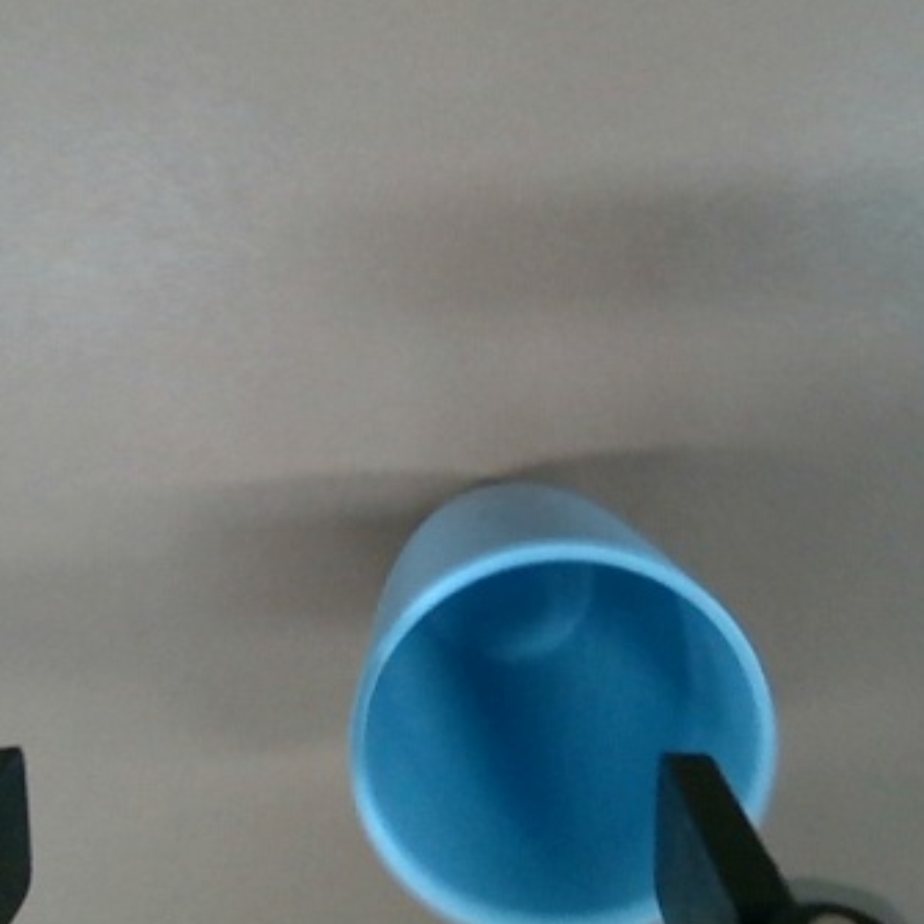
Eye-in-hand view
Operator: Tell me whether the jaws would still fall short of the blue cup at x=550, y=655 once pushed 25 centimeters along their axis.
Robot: Nope
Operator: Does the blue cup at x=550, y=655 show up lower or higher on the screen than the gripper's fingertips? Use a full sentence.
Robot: In the picture, the blue cup at x=550, y=655 appears higher than the gripper's fingertips.
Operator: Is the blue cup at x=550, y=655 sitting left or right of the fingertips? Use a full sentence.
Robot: To line up with the blue cup at x=550, y=655, the gripper must shift right.
